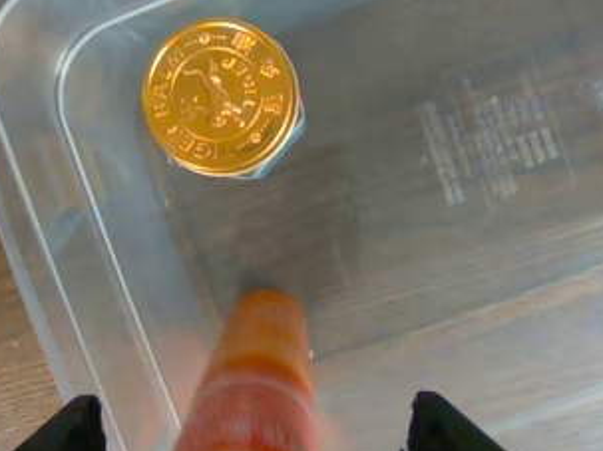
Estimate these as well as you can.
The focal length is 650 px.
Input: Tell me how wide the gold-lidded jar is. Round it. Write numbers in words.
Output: Four centimetres.
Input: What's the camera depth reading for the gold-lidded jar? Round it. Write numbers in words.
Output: Sixteen centimetres.
